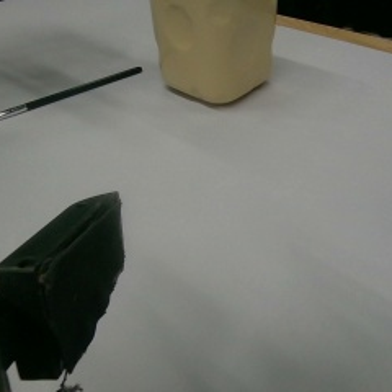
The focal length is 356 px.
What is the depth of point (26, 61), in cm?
37.7
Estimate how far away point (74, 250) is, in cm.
7.1
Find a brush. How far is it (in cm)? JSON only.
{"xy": [62, 97], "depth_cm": 31.9}
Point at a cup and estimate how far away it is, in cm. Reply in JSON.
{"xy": [214, 43], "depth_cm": 25.9}
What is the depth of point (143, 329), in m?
0.16
